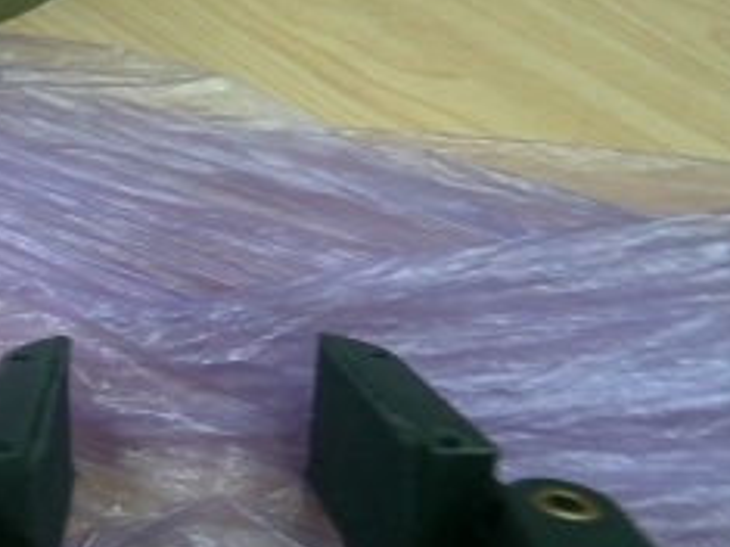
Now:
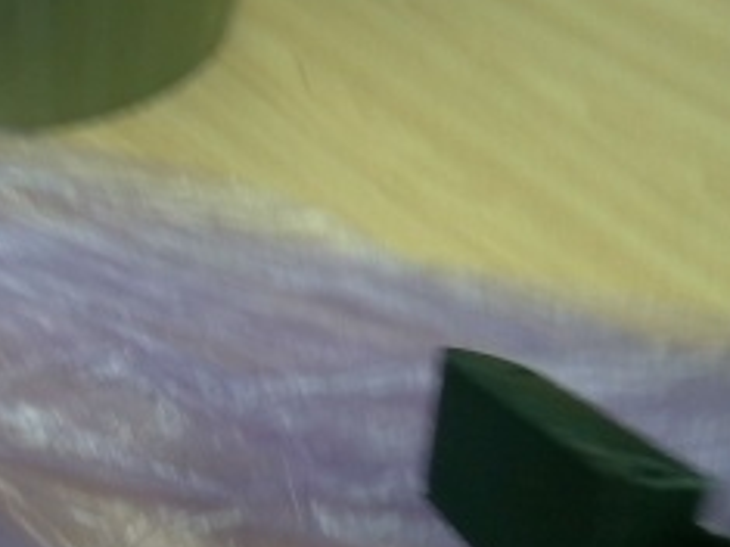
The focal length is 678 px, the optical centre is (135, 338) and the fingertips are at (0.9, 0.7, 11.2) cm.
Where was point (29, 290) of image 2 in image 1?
out of view
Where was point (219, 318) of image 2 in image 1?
[121, 217]
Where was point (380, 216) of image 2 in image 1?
[310, 90]
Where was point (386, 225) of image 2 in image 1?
[318, 100]
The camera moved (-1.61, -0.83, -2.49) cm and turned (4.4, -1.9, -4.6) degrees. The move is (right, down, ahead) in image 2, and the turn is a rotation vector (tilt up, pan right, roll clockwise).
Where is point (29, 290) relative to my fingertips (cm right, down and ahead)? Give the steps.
Match in image 1: out of view, so can't triangulate
Estimated depth ≈ 16.2 cm
Right of the camera = (x − centre x) × depth / focal length = (29 − 135) × 16.2 / 678 = -2.5 cm
Down from the camera = (y − centre y) × depth / focal length = (290 − 338) × 16.2 / 678 = -1.1 cm
Offset = (right, down, depth) − fingertips = (-2.5, -1.1, 16.2) − (0.9, 0.7, 11.2) = (-3.4, -1.8, 5.0) cm
Between the fingers? no
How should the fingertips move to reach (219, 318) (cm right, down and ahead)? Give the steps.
Match in image 1: (121, 217)
Lens distortion: small
With the camera's turn undone = (121, 217) rotated by (-4.4, 1.9, 4.6) degrees = (151, 270)
Parallax in x = 151 − 219 = -68 px
Pixels from centre = 151 − 135 = 16 px
Depth = (focal length × move right − pixels from centre × move ahead) / parallax = (678 × (-1.61) − 16 × (-2.49)) / (-68) = (-1091.58 − (-39.84)) / (-68) = -1051.74 / (-68) = 15.5 cm
Right of the camera = (x − centre x) × depth / focal length = (219 − 135) × 15.5 / 678 = 1.9 cm
Down from the camera = (y − centre y) × depth / focal length = (318 − 338) × 15.5 / 678 = -0.5 cm
Offset = (right, down, depth) − fingertips = (1.9, -0.5, 15.5) − (0.9, 0.7, 11.2) = (1.0, -1.2, 4.3) cm
Between the fingers? no
